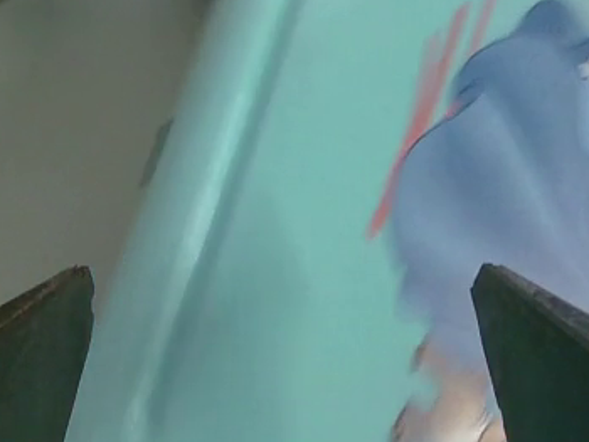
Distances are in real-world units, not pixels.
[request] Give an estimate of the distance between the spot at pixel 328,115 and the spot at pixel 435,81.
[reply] The distance is about 3.8cm.
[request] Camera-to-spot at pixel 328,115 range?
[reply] The depth is 20.8cm.
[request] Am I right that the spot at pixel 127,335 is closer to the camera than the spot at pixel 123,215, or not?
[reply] yes
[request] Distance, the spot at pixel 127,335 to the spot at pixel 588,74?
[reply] Estimated: 17.5cm.
